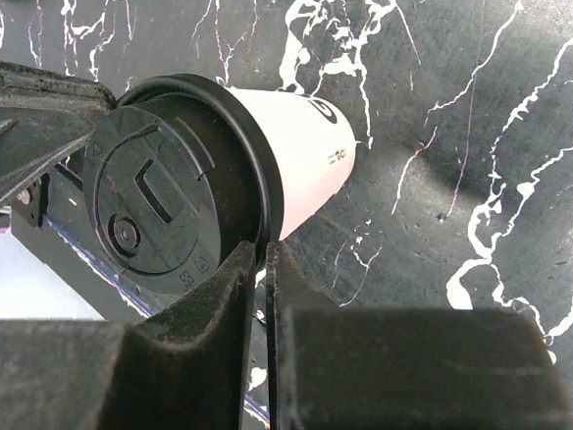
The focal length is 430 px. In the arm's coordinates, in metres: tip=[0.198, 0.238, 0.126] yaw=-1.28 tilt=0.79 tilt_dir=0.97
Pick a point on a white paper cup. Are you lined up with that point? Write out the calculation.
White paper cup: at (305, 126)
Spot straight below the gripper: (299, 224)
Error right in the picture ≈ -0.017 m
Error up in the picture ≈ 0.035 m
Picture right, in the arm's axes = (cos(yaw), sin(yaw)) = (cos(-1.28), sin(-1.28)) = (0.287, -0.958)
Picture up, in the arm's axes = (-sin(yaw), cos(yaw)) = (0.958, 0.287)
Move = error right * picture right + error up * picture up = -0.017 * (0.287, -0.958) + 0.035 * (0.958, 0.287) = (0.029, 0.026) m
Goal = tip + move = (0.198, 0.238) + (0.029, 0.026) = (0.227, 0.264) m
Length of the move = sqrt(0.029^2 + 0.026^2) = 0.039 m
Lined up (within 0.02 m)? 0.039 >= 0.02, so no
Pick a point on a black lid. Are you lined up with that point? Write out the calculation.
Black lid: at (178, 194)
Spot straight below the gripper: (299, 224)
Error right in the picture ≈ -0.023 m
Error up in the picture ≈ 0.020 m
Picture right, in the arm's axes = (cos(yaw), sin(yaw)) = (cos(-1.28), sin(-1.28)) = (0.287, -0.958)
Picture up, in the arm's axes = (-sin(yaw), cos(yaw)) = (0.958, 0.287)
Move = error right * picture right + error up * picture up = -0.023 * (0.287, -0.958) + 0.020 * (0.958, 0.287) = (0.013, 0.028) m
Goal = tip + move = (0.198, 0.238) + (0.013, 0.028) = (0.211, 0.266) m
Length of the move = sqrt(0.013^2 + 0.028^2) = 0.031 m
Lined up (within 0.02 m)? 0.031 >= 0.02, so no
